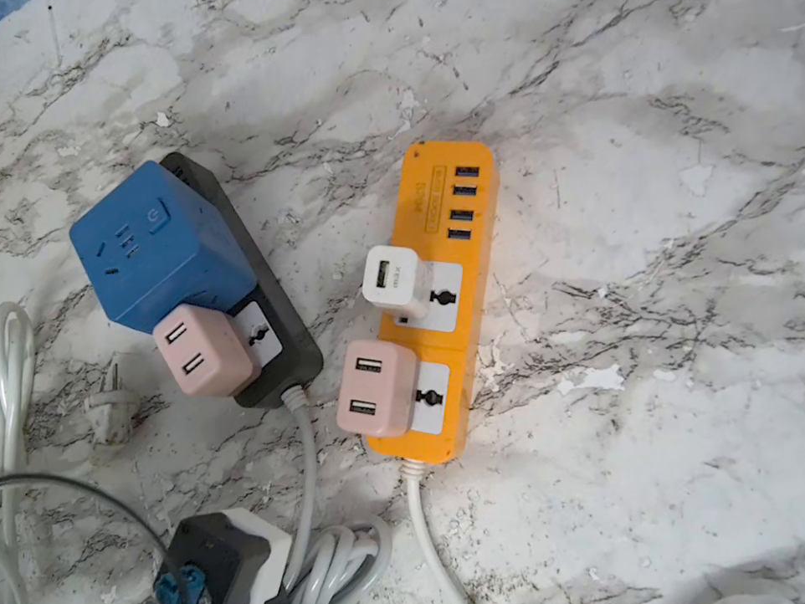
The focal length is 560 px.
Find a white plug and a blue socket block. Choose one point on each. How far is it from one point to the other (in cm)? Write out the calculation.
White plug: at (396, 286), depth ≈ 26.6 cm
Blue socket block: at (156, 248), depth ≈ 27.6 cm
Difference in the image plane ≈ 11.9 cm
Depth difference = 27.6 − 26.6 = 1.0 cm
Distance = √(difference in the image plane² + depth difference²) = √(11.9² + 1.0²) = 11.9 cm
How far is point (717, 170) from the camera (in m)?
0.289
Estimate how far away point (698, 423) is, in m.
0.282
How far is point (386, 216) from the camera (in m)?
0.342
